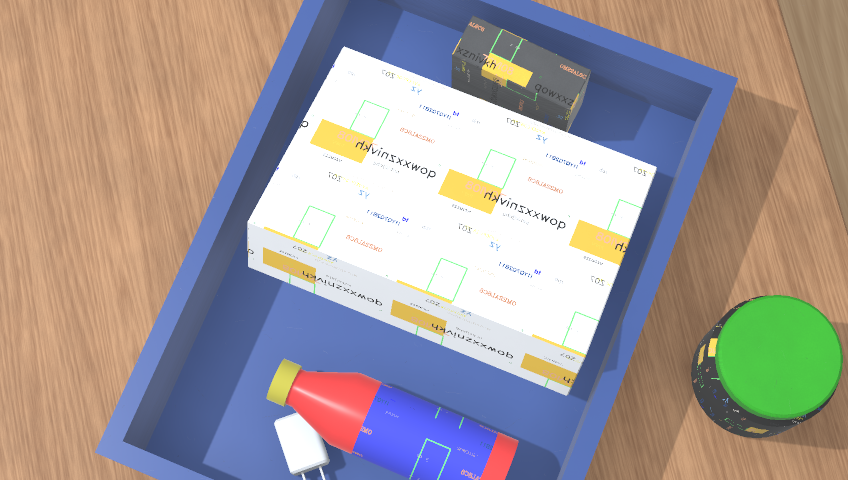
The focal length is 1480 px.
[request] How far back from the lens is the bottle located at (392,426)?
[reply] 98.1 cm
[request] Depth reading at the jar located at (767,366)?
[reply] 95.3 cm
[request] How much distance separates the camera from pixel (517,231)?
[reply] 98.4 cm
